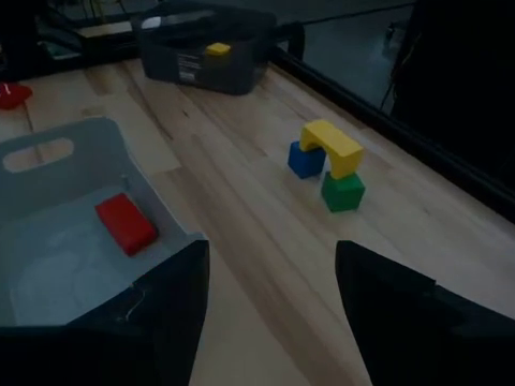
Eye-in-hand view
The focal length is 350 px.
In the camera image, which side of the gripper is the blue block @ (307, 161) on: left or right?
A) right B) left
A) right

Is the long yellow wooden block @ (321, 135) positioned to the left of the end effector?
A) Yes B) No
B) No

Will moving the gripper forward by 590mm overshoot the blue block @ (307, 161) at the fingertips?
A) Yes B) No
A) Yes

